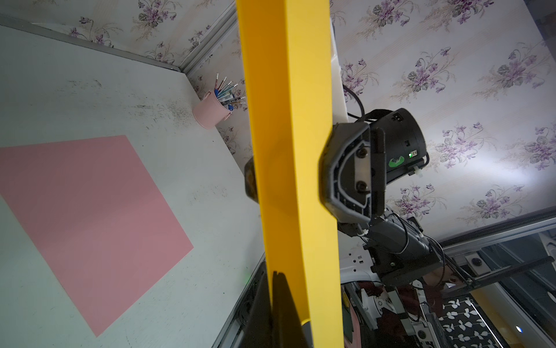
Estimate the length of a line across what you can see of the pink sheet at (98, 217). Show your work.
Actual span ≈ 29.7 cm
Opposite edges: (48, 143), (147, 290)
Span in pixels = √((147 − 48)² + (290 − 143)²) = 177 px
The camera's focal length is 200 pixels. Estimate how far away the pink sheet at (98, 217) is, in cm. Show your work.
Distance from the camera = focal length × actual span / span in pixels = 200 × 29.7 / 177 = 33.6 cm
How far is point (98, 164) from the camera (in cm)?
38.5
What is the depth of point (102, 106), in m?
0.44
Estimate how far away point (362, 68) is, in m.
0.65
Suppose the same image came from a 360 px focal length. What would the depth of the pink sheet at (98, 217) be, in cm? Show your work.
Distance from the camera = focal length × actual span / span in pixels = 360 × 29.7 / 177 = 60.4 cm
